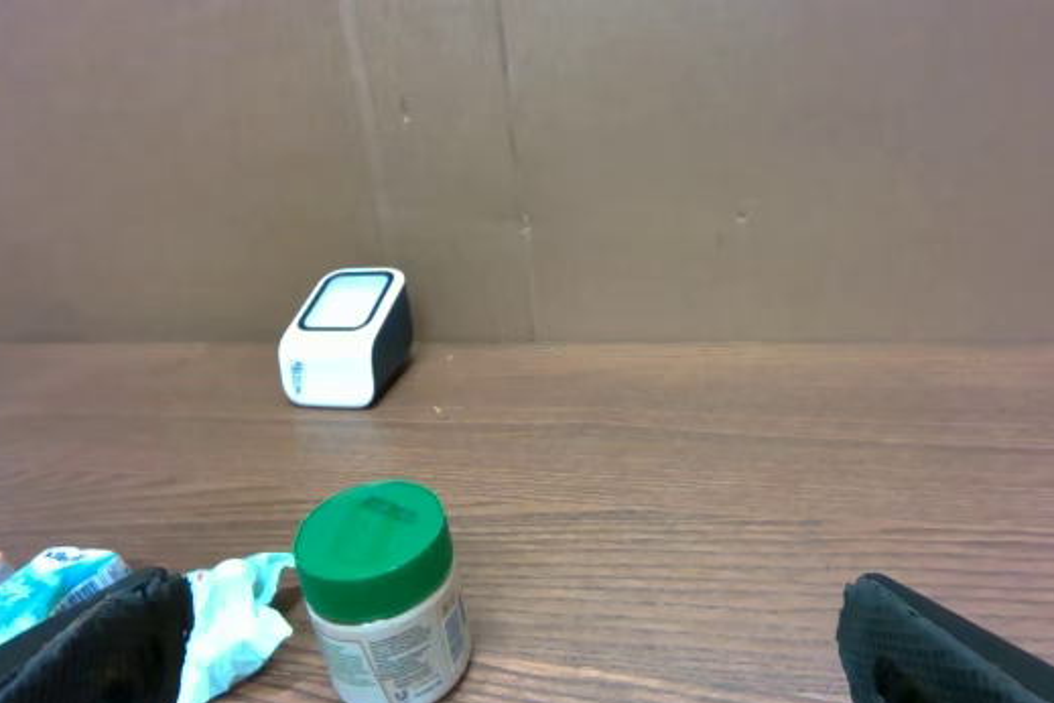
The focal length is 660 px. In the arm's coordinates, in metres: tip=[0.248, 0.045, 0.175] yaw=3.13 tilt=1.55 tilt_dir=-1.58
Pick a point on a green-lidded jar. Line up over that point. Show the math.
Green-lidded jar: at (374, 541)
Where the gripper would land: below the image
Gap right in the image ≈ -0.076 m
Gap up in the image ≈ 0.145 m
Image right, in the arm's axes = (cos(yaw), sin(yaw)) = (cos(3.13), sin(3.13)) = (-1.000, 0.012)
Image up, in the arm's axes = (-sin(yaw), cos(yaw)) = (-0.012, -1.000)
Move = gap right × image right + gap up × image up = -0.076 × (-1.000, 0.012) + 0.145 × (-0.012, -1.000) = (0.074, -0.146) m
Target = tip + move = (0.248, 0.045) + (0.074, -0.146) = (0.322, -0.101) m
Length of the move = √(0.074² + (-0.146)²) = 0.164 m
Lined up to begin with (within 0.02 m)? 0.164 ≥ 0.02, so no
